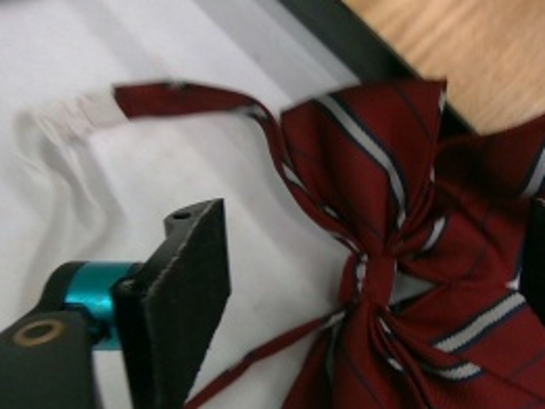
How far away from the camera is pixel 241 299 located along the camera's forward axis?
5.99 inches

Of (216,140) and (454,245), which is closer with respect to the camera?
(454,245)

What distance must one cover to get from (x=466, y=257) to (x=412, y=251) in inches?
0.77

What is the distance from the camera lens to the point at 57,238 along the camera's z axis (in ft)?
0.53

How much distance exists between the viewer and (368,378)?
0.424 feet

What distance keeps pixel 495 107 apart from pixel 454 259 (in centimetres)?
5.8

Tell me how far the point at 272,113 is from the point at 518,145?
8.5cm

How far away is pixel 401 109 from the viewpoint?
0.437 feet

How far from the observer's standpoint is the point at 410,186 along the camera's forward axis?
13.8 cm

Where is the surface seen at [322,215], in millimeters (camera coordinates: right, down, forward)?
(16, 4, 146)

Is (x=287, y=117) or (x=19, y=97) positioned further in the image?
(x=19, y=97)

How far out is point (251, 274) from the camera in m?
0.15

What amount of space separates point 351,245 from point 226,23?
0.10 metres

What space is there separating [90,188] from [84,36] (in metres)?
0.06

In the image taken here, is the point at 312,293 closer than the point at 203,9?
Yes

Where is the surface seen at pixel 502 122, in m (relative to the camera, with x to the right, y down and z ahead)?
(0.082, -0.030, 0.154)

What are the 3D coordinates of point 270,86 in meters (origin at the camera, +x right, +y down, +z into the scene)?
(0.000, -0.044, 0.170)

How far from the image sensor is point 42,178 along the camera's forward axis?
0.548 feet

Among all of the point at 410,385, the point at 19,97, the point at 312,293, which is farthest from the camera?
the point at 19,97

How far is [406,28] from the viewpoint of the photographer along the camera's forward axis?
6.41 inches

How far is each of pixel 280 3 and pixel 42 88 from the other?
9.4cm

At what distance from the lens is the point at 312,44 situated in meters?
0.17

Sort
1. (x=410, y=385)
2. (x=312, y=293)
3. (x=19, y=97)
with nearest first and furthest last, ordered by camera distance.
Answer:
1. (x=410, y=385)
2. (x=312, y=293)
3. (x=19, y=97)
